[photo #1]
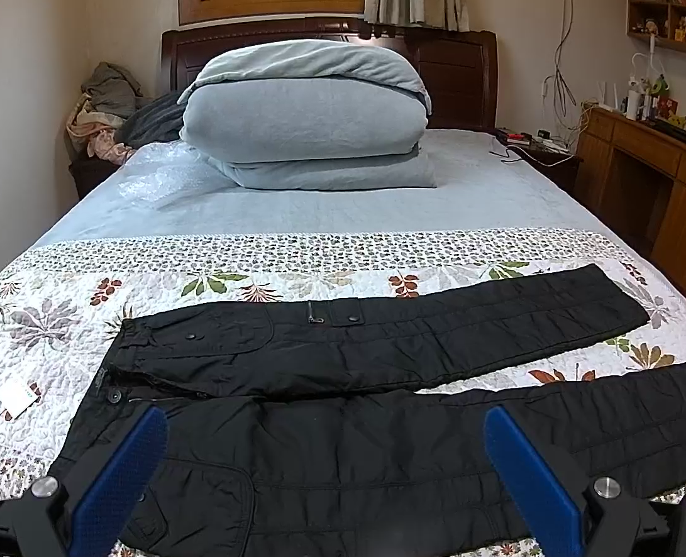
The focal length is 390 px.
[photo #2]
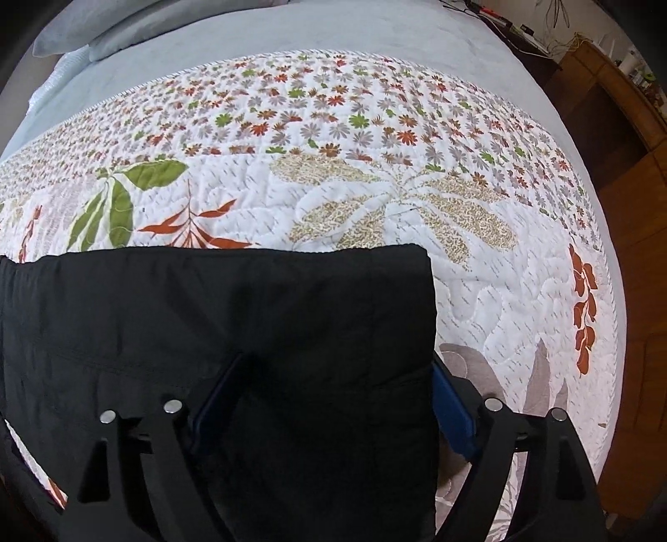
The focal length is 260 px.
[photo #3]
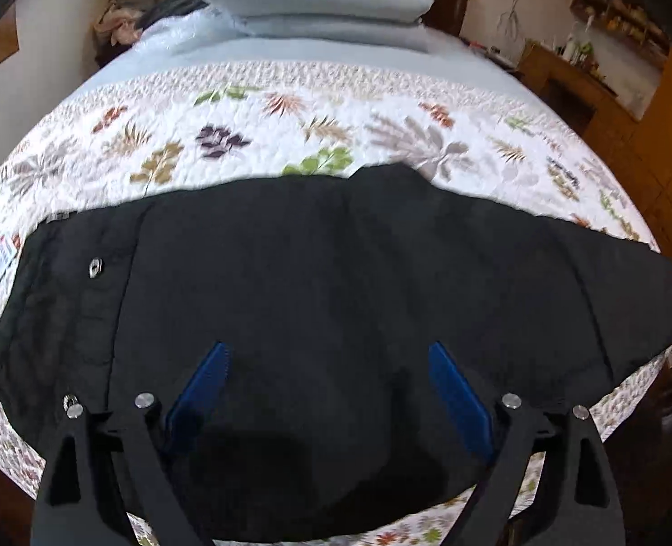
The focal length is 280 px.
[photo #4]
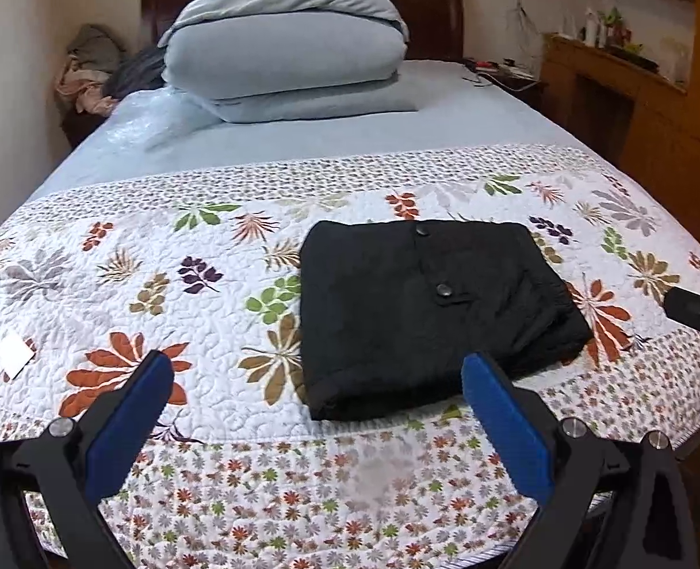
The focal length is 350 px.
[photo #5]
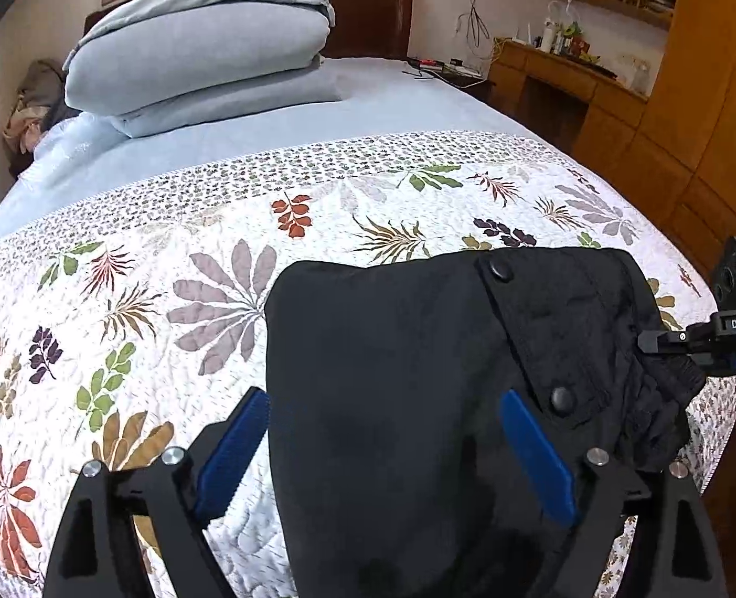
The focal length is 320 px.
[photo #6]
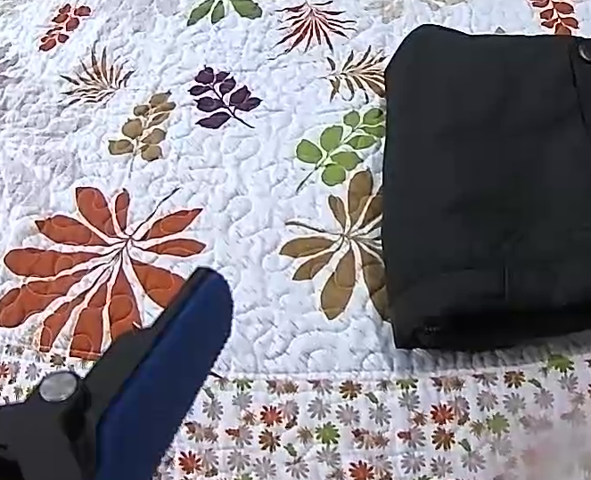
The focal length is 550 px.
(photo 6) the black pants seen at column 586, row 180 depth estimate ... 0.318 meters
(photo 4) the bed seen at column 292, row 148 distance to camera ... 0.887 meters
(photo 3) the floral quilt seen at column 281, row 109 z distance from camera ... 0.359 meters
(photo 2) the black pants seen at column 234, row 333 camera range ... 0.112 meters
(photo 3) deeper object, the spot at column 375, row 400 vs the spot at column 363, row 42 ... the spot at column 363, row 42
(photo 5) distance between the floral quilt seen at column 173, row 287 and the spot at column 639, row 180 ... 1.846 meters
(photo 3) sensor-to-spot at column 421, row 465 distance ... 0.112 meters
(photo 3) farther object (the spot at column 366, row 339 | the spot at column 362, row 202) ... the spot at column 362, row 202
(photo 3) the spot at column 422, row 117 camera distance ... 0.415 meters
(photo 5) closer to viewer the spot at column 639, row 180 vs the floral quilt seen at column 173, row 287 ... the floral quilt seen at column 173, row 287
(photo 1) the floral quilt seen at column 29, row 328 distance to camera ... 0.546 meters
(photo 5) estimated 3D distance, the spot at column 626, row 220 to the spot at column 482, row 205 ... 0.332 meters
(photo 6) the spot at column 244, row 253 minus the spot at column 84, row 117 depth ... -0.139 meters
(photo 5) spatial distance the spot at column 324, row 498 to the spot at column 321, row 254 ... 0.276 meters
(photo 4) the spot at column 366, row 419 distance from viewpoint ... 0.338 meters
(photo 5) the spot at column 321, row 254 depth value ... 0.367 meters
